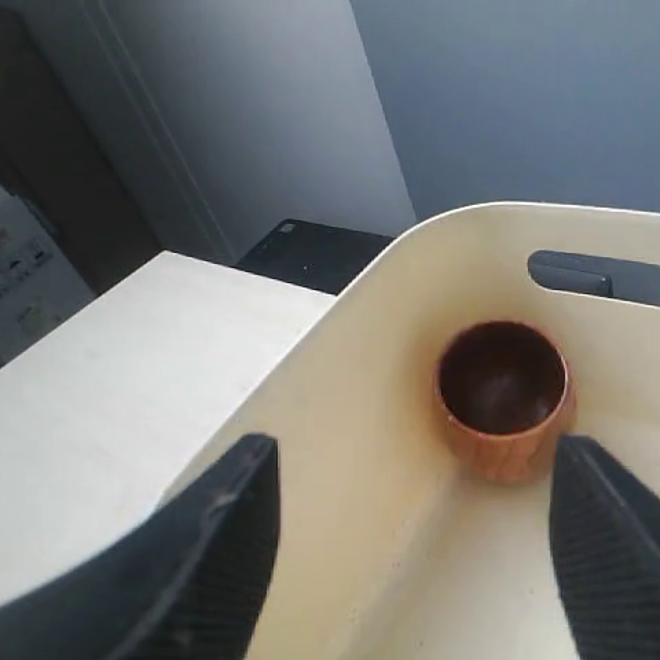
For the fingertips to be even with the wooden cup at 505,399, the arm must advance 23.9cm.
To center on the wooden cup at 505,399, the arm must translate right.
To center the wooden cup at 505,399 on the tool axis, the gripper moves 5.1cm right and 11.5cm down.
